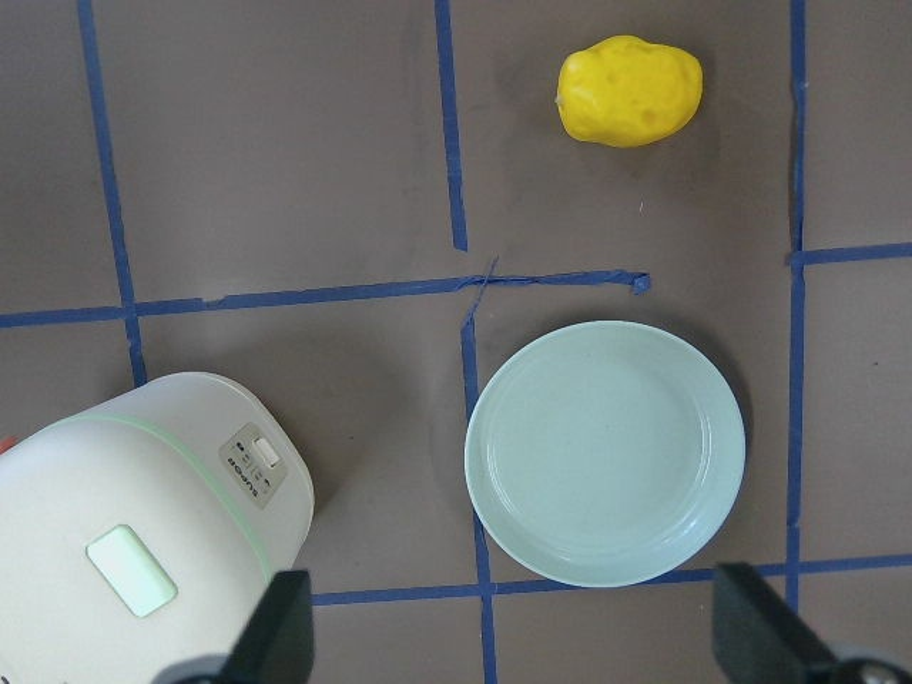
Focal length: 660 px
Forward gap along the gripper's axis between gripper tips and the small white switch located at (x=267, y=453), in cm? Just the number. 25.9
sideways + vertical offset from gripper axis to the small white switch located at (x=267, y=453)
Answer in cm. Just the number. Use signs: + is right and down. [-13.6, 3.7]
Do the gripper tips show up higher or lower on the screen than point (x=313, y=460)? lower
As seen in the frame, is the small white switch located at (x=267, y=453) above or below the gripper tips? above
